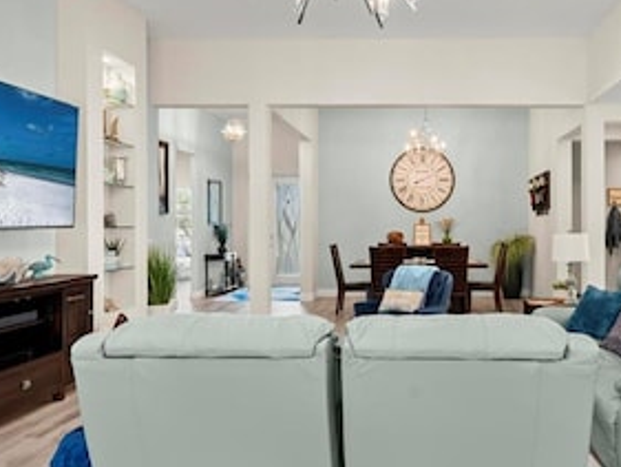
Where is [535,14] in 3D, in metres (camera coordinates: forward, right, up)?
(5.78, 2.03, 1.97)

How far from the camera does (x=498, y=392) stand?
5.48ft

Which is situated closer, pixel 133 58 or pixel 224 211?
pixel 133 58

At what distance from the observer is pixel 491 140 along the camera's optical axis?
35.0 ft

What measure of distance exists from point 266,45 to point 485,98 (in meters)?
2.29

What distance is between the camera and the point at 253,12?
6111 mm

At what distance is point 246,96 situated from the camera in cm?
701

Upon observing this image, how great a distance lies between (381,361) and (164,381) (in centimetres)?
56

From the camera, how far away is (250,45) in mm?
7008

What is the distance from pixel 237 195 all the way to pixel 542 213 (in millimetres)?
6073

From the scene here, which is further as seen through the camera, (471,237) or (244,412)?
(471,237)

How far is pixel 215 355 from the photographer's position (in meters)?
1.76

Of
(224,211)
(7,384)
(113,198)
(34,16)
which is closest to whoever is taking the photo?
(7,384)

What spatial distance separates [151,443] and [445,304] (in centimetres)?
455

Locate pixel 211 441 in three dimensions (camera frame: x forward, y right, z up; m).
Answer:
(1.85, -0.25, -0.55)

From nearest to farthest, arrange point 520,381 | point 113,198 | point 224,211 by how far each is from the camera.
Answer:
1. point 520,381
2. point 113,198
3. point 224,211

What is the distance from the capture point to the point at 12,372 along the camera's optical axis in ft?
14.5

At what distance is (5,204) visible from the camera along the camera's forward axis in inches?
183

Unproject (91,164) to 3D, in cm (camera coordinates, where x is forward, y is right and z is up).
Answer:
(573, -169, 55)

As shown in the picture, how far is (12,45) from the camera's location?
509cm

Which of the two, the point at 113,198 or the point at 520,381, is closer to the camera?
the point at 520,381

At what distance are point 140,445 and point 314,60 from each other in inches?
217

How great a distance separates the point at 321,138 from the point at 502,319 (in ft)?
31.4
